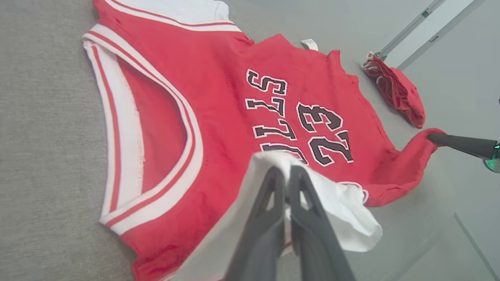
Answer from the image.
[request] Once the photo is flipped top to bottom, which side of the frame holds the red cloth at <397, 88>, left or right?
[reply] right
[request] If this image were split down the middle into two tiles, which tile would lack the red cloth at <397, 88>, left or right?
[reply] left
